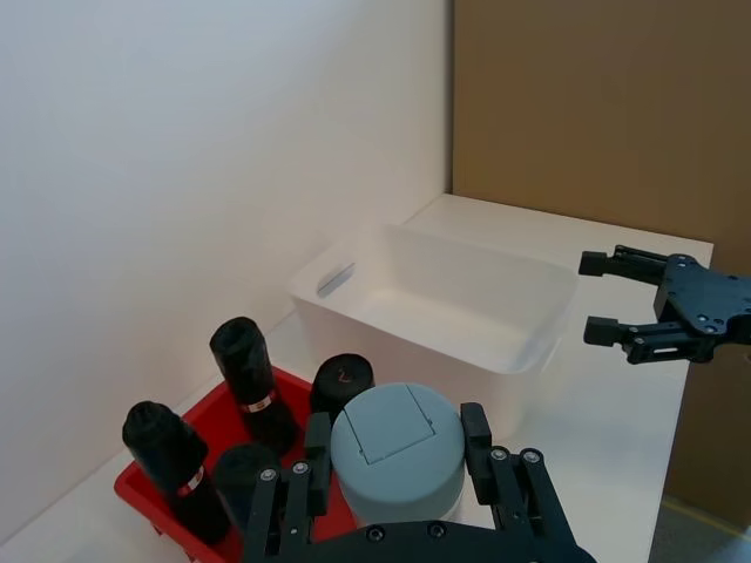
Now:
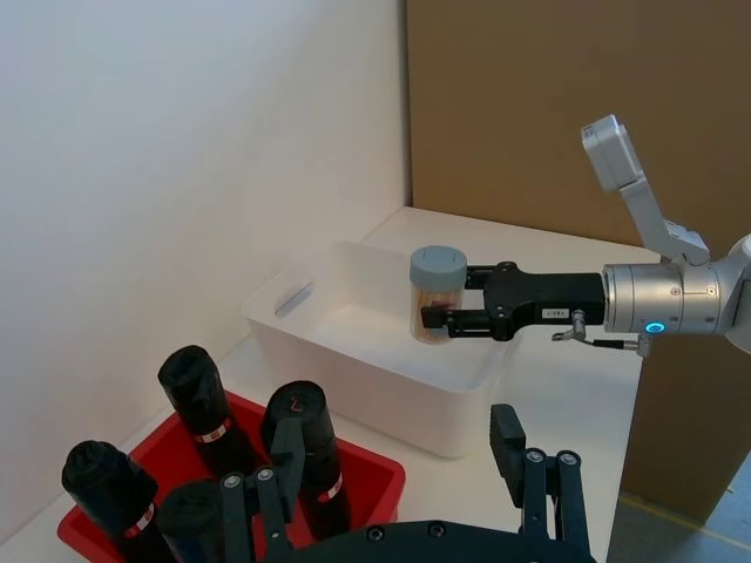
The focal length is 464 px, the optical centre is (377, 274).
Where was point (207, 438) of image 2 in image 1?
[253, 407]
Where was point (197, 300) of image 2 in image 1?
[243, 276]
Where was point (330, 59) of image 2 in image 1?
[378, 40]
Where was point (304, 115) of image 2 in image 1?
[351, 96]
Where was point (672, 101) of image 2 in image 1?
[739, 85]
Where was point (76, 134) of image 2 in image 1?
[138, 109]
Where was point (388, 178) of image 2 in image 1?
[431, 163]
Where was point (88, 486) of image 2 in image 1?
[145, 444]
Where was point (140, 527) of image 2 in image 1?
[191, 487]
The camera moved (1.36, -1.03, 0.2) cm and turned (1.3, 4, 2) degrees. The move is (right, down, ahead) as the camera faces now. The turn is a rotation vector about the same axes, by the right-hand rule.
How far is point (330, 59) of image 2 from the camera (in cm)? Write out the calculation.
Same point in image 1: (378, 40)
Lens distortion: small
Corrected for the turn = (378, 40) rotated by (-1.3, -4, -2) degrees = (338, 53)
Parallax in x = 338 - 330 = 8 px, too small to triangulate
Estimated depth ≈ 69.8 cm
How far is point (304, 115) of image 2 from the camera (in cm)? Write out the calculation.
Same point in image 1: (351, 96)
Lens distortion: small
Corrected for the turn = (351, 96) rotated by (-1.3, -4, -2) degrees = (313, 108)
Parallax in x = 313 - 304 = 9 px, too small to triangulate
Estimated depth ≈ 67.7 cm
